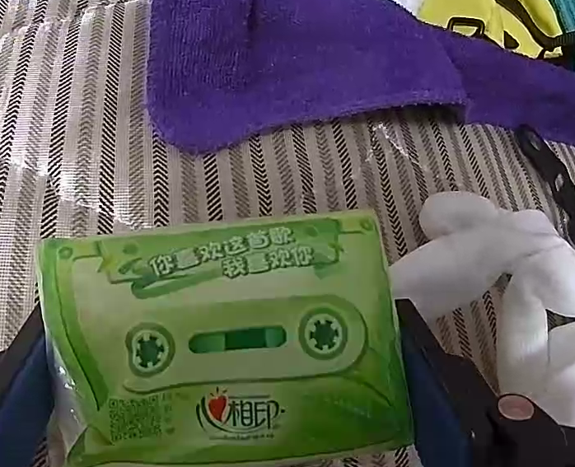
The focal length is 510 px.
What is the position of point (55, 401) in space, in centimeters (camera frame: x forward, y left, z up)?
(9.1, 4.6, -3.5)

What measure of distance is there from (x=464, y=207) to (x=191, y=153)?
9.1cm

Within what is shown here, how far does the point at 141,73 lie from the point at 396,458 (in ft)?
0.481

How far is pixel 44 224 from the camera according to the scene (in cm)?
12.6

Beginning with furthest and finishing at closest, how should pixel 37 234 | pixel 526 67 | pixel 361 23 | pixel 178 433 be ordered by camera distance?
pixel 526 67
pixel 361 23
pixel 37 234
pixel 178 433

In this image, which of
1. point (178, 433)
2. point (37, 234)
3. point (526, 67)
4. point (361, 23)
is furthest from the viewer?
point (526, 67)

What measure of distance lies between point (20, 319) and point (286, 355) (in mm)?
69

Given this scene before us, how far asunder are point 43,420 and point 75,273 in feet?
0.102

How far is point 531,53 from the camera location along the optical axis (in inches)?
8.26

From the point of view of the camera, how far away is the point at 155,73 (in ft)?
0.455

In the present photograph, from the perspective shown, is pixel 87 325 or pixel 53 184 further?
pixel 53 184

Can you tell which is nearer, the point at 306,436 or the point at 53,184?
the point at 306,436

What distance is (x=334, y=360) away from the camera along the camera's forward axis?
3.72 inches

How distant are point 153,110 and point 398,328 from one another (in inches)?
3.72

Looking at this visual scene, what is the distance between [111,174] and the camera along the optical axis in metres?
0.140

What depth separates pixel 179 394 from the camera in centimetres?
8.9

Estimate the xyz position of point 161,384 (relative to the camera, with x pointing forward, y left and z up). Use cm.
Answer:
(8.9, 2.3, -2.8)

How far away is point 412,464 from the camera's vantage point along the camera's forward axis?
0.131m

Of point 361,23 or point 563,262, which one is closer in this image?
point 563,262

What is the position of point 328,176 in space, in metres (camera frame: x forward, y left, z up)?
(0.168, -0.014, 0.019)

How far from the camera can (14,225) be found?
0.123 metres

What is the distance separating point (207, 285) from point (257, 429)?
2.9 cm

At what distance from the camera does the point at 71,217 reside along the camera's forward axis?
0.427 ft
